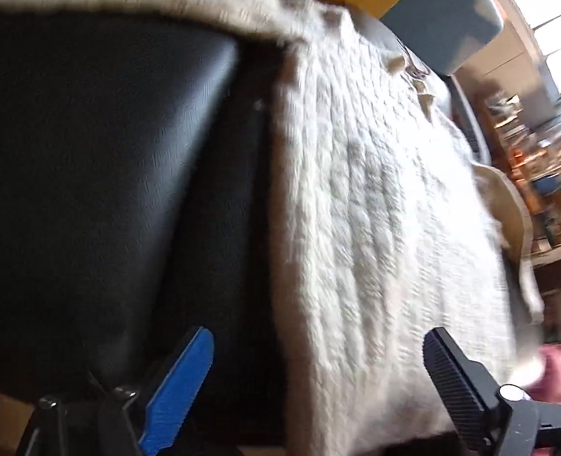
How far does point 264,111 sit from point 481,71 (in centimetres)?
154.1

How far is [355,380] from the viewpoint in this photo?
0.150 meters

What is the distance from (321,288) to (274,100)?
144mm

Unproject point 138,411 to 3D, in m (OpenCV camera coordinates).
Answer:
(-0.041, 0.049, 0.065)

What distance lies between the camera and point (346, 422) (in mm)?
135

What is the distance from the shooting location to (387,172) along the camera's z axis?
0.876 ft

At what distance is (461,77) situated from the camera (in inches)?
46.82

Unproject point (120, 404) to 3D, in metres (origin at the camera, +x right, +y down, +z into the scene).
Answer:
(-0.046, 0.048, 0.065)

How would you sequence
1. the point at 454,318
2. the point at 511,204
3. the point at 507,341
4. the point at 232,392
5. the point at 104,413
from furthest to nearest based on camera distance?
the point at 511,204 → the point at 507,341 → the point at 454,318 → the point at 232,392 → the point at 104,413

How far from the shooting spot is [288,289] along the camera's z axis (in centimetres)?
15.9

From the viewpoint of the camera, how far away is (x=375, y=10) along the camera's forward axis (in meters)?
0.789

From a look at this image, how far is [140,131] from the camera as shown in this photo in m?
0.168

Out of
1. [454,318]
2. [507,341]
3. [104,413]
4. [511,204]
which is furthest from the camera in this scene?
[511,204]

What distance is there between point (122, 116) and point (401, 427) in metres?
0.283

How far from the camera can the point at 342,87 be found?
0.281 metres

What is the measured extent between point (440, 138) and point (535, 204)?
124.4cm

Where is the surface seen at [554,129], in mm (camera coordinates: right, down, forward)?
(1563, -614, 1140)

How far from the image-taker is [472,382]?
0.069 meters

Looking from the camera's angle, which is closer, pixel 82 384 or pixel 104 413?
pixel 104 413

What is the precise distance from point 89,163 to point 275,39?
7.86 inches

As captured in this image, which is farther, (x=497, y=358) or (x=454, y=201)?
(x=454, y=201)

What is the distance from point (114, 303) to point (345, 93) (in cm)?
27.1

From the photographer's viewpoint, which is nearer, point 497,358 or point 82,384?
point 82,384
